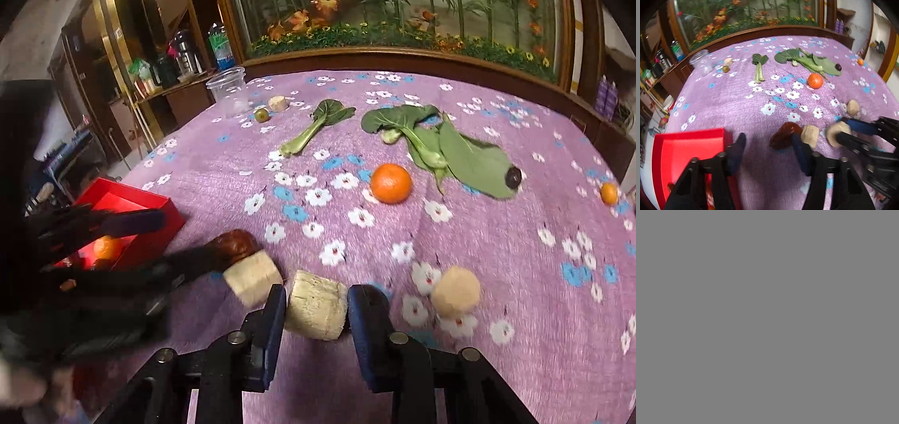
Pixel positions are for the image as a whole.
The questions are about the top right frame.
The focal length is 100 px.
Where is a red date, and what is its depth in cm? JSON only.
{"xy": [784, 136], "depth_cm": 12.8}
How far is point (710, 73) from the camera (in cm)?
29.8
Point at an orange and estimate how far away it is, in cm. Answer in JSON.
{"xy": [815, 80], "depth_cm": 18.6}
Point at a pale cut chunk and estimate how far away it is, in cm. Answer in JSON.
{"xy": [810, 135], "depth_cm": 12.2}
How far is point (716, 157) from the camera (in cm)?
6.9
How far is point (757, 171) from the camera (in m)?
0.12
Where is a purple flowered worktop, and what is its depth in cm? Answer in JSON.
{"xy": [737, 103], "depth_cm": 19.8}
